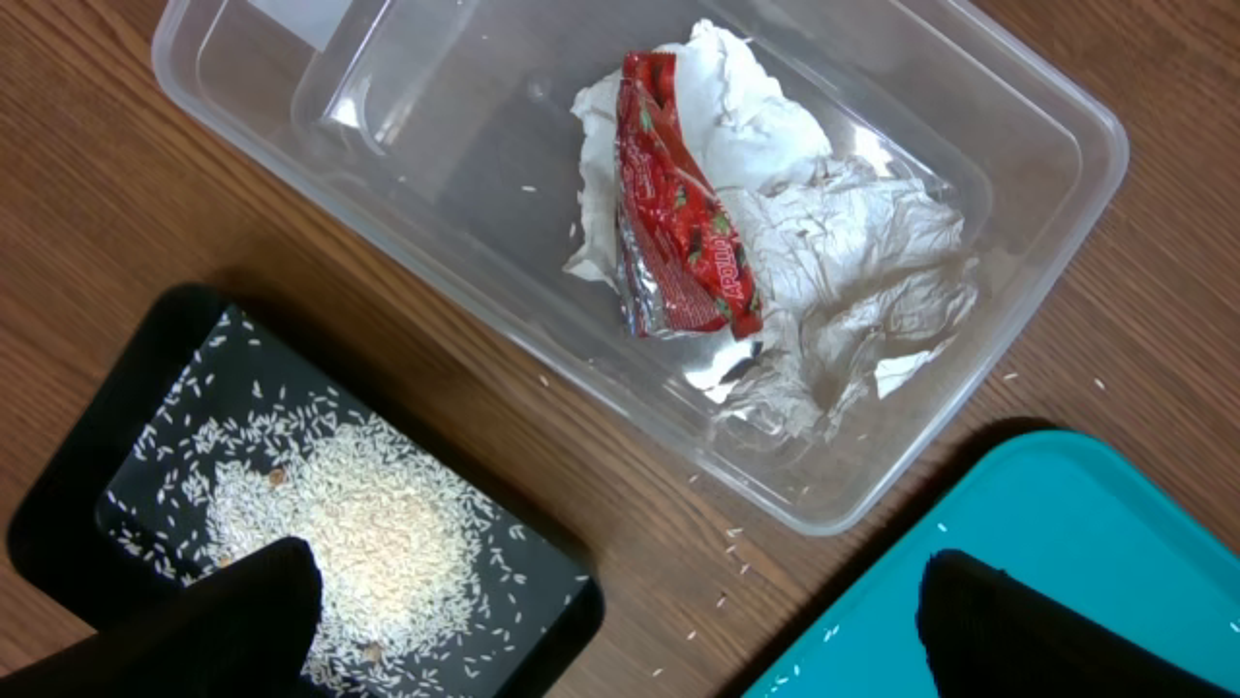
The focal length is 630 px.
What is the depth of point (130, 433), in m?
0.342
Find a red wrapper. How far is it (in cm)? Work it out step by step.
Pixel: (686, 274)
Edge pixels: (642, 53), (698, 332)
Span in pixels = √((698 - 642)² + (332 - 53)²) = 285 px
Physical span ≈ 12.1 cm
Distance = focal length · physical span / span in pixels = 630 · 12.1 / 285 = 26.7 cm
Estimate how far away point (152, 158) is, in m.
0.335
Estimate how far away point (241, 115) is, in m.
0.264
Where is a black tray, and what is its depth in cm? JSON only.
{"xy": [66, 551], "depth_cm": 34.7}
